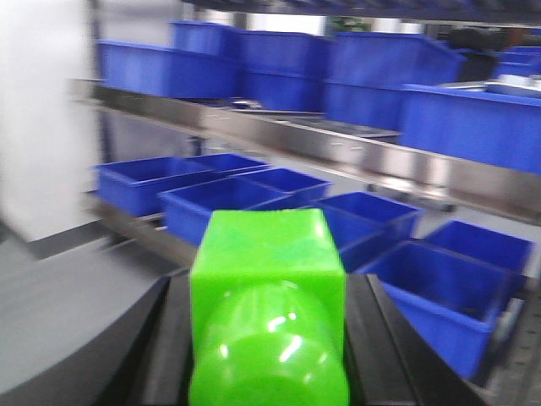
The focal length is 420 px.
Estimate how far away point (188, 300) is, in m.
0.108
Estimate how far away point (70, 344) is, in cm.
157.2
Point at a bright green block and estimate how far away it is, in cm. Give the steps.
Position in the image: (269, 277)
Edges: (192, 307), (344, 307)
Apparent size = 344 - 192 = 152 px
Real size: about 3.2 cm
Depth = focal length * real size / apparent size = 420 * 3.2 / 152 = 8.8 cm
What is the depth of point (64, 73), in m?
1.962
